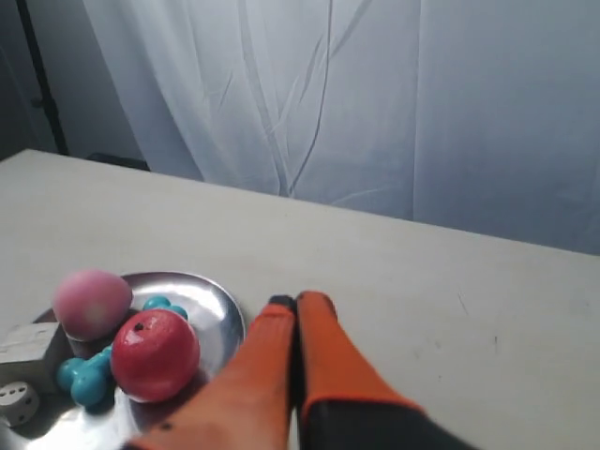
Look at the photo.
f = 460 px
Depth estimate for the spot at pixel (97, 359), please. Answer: 46.0 centimetres
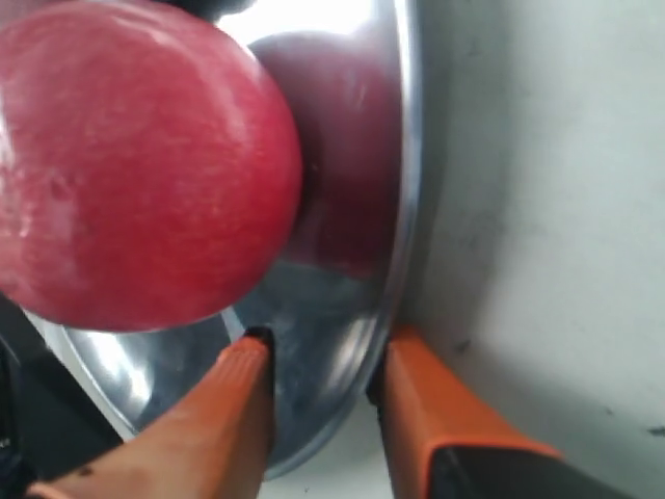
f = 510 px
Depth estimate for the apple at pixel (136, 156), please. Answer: 9.8 centimetres
